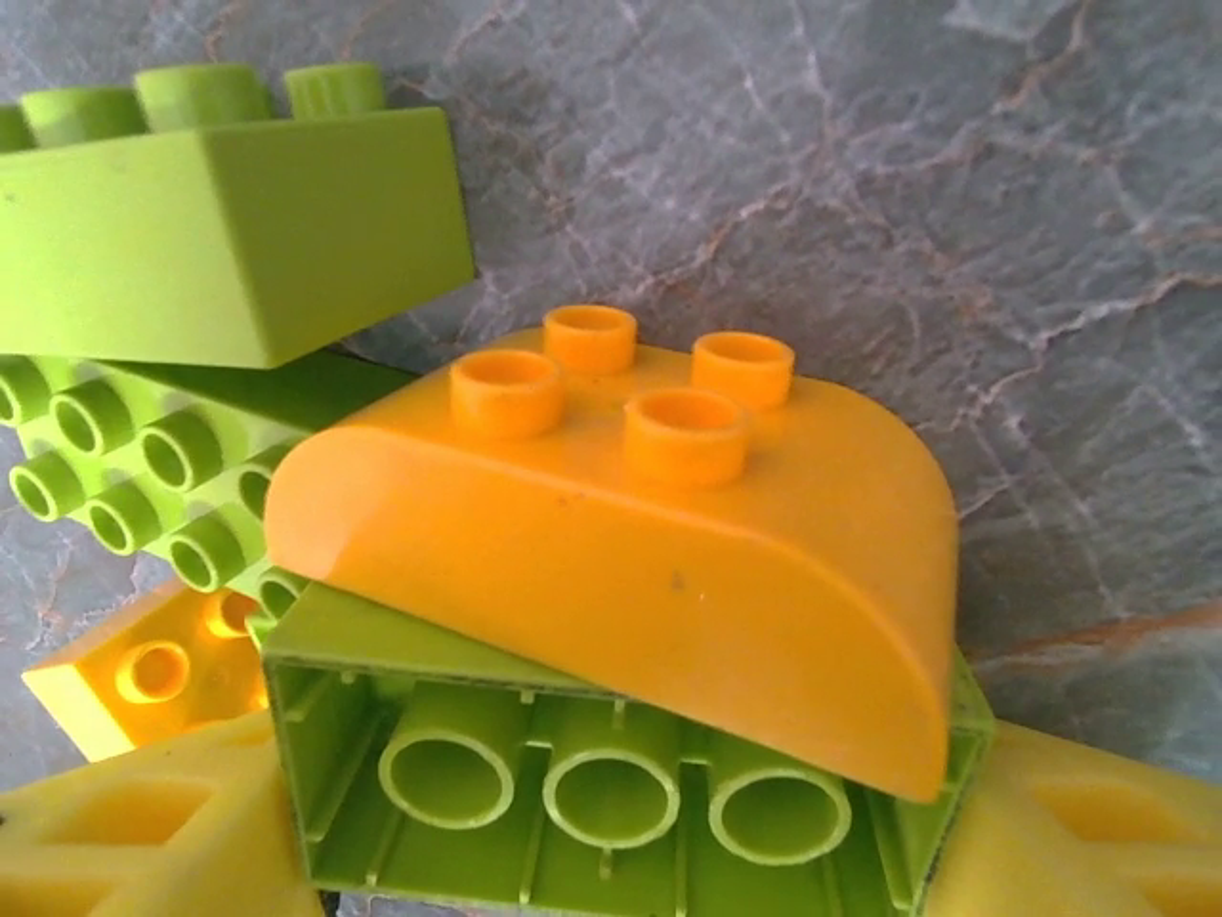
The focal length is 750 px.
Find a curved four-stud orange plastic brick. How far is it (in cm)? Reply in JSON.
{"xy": [707, 533], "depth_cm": 5.3}
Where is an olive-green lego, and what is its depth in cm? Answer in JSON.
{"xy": [149, 453], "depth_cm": 9.3}
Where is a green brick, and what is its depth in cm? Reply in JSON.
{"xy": [193, 228], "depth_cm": 5.9}
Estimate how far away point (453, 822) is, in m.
0.07
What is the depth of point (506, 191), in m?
0.08
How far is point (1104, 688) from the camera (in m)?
0.08
